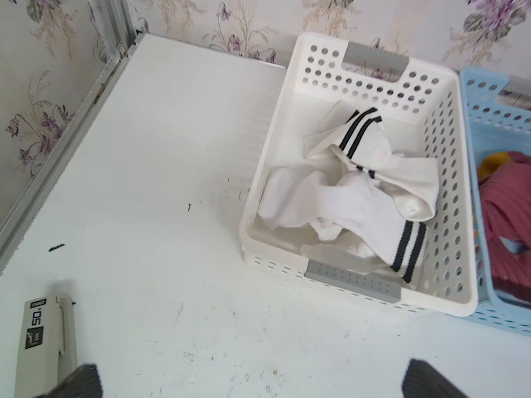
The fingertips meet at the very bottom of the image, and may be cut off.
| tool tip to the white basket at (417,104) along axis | 0.381 m |
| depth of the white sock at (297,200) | 0.351 m |
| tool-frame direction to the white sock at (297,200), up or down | down |
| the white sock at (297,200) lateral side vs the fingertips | right |
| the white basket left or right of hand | right |
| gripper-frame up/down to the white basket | up by 0.008 m |
